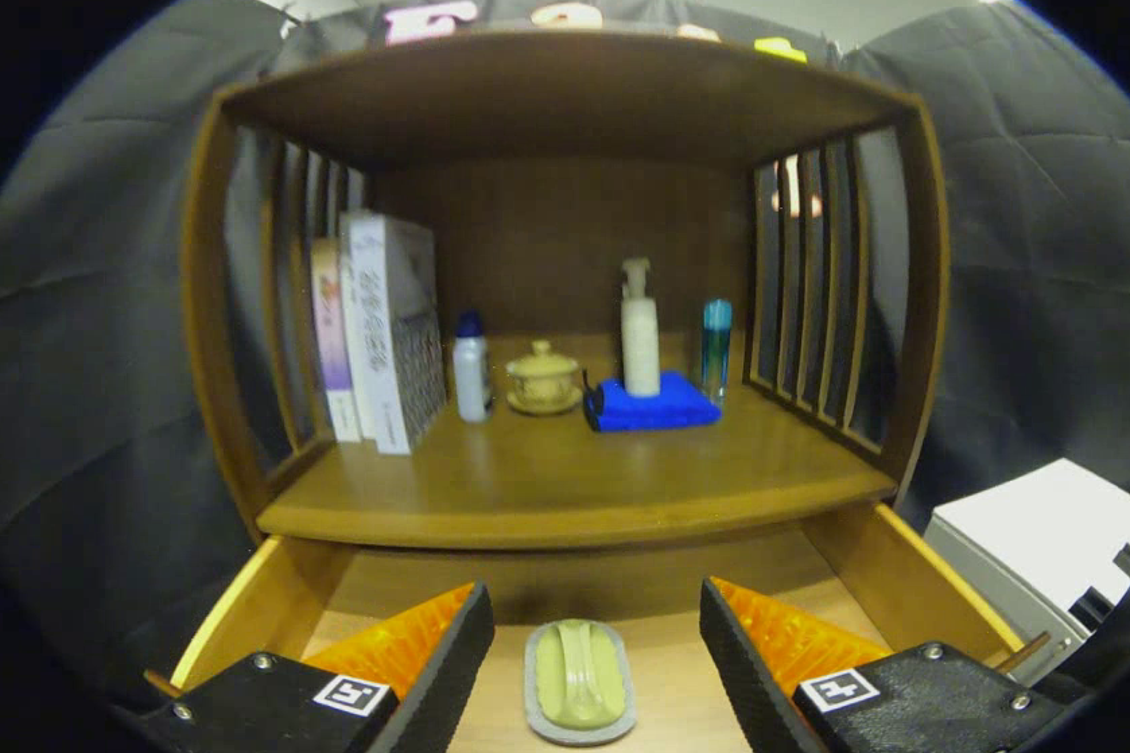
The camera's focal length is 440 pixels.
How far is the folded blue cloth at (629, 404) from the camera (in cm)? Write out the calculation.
Real size: about 13.0 cm
Edge pixels: (586, 410), (703, 395)
Size in pixels = sqrt((703 - 586)^2 + (410 - 395)^2) = 118 px
Distance = focal length * real size / size in pixels = 440 * 13.0 / 118 = 48.5 cm
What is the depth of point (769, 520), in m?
0.29
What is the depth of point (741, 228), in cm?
53.3
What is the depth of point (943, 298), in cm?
23.8
